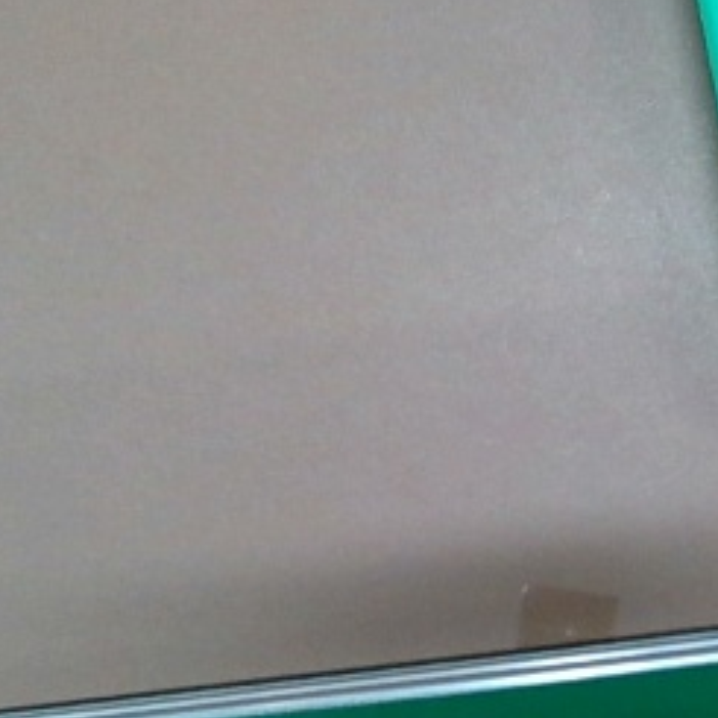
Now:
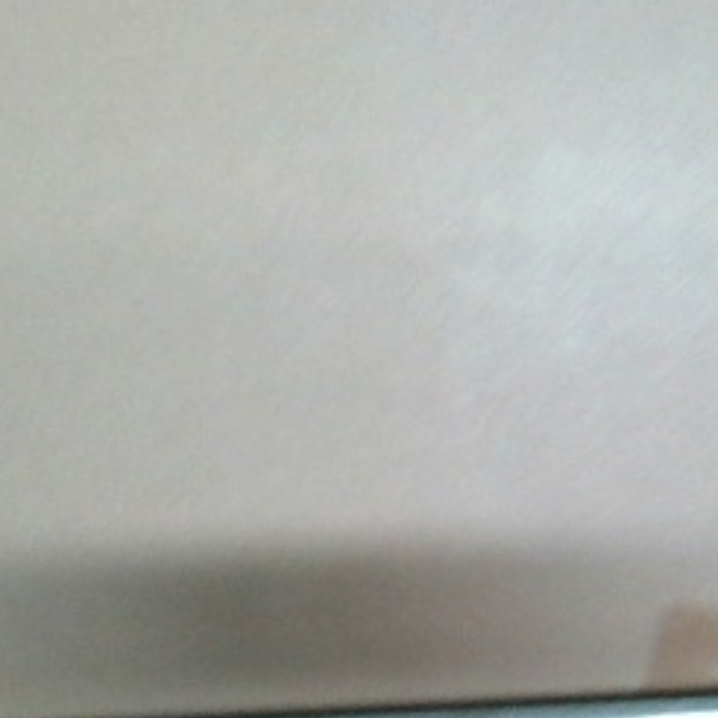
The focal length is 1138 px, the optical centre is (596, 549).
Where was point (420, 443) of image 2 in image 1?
[339, 485]
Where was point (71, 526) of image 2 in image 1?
[111, 563]
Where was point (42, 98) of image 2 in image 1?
[61, 272]
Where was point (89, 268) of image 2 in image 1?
[104, 385]
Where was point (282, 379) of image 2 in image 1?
[240, 449]
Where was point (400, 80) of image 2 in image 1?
[297, 231]
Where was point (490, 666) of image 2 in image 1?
[406, 640]
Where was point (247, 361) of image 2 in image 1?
[215, 439]
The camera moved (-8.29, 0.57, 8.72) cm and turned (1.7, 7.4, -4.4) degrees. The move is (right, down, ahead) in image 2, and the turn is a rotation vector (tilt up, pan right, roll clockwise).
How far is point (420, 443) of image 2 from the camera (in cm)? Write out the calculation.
Same point in image 1: (339, 485)
Lens distortion: small
Corrected for the turn = (339, 485) rotated by (-1.7, -7.4, 4.4) degrees = (184, 491)
Parallax in x = 184 - 420 = -236 px
Pixels from centre = 184 - 596 = -412 px
Depth = (focal length · move right - pixels from centre · move ahead) / parallax = (1138 · (-8.29) - (-412) · 8.72) / (-236) = (-9434.02 - (-3592.64)) / (-236) = -5841.38 / (-236) = 24.8 cm
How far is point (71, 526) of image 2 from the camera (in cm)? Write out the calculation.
Same point in image 1: (111, 563)
Lens distortion: small
Corrected for the turn = (111, 563) rotated by (-1.7, -7.4, 4.4) degrees = (-75, 553)
Parallax in x = -75 - 71 = -146 px
Pixels from centre = -75 - 596 = -671 px
Depth = (focal length · move right - pixels from centre · move ahead) / parallax = (1138 · (-8.29) - (-671) · 8.72) / (-146) = (-9434.02 - (-5851.12)) / (-146) = -3582.9 / (-146) = 24.5 cm
